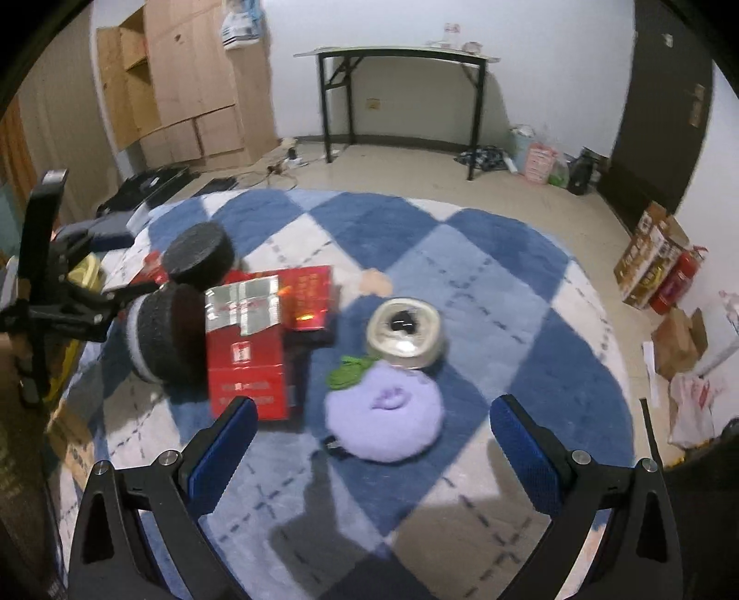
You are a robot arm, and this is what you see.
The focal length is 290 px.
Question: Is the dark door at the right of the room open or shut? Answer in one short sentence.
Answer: The dark door looks shut.

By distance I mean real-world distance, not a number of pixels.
Question: Could you work out the distance between the point at (x=538, y=299) and the point at (x=548, y=387)?
Answer: 0.078 m

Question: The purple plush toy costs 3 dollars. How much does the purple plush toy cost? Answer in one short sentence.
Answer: The purple plush toy costs 3 dollars.

Question: Of the two, the point at (x=155, y=199) and the point at (x=538, y=299), which is closest to the camera?
Answer: The point at (x=538, y=299)

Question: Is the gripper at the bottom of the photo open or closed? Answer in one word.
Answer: Open

Question: Give me the range from the camera to the point at (x=193, y=412).
Answer: 0.171 m

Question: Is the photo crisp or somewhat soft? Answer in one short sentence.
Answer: The photo is somewhat soft, with little fine detail.

Question: Give an estimate of the distance between the point at (x=553, y=426) and the black foam discs @ (x=199, y=253).
Answer: 0.293 m

